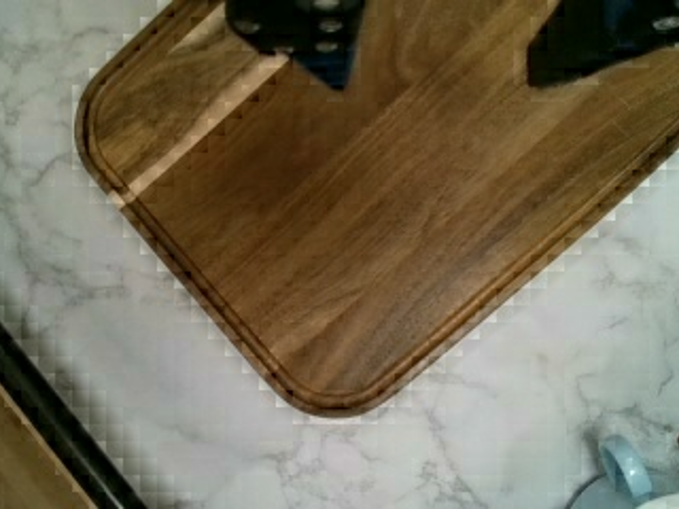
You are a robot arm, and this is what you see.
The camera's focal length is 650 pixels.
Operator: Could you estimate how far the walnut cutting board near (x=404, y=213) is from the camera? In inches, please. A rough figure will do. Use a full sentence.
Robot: In this image, the depth of the walnut cutting board near (x=404, y=213) is roughly 18 in.
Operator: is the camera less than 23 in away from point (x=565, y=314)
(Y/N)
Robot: Y.
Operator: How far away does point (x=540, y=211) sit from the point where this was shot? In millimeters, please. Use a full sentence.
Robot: The estimated depth of point (x=540, y=211) from the camera is 447 mm.
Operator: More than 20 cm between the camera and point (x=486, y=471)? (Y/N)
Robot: Y.
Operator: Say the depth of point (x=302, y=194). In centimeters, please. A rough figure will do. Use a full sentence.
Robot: Point (x=302, y=194) appears at a camera distance of 46 cm.
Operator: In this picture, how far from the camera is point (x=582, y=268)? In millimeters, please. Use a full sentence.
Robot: Point (x=582, y=268) sits 453 mm from the camera.
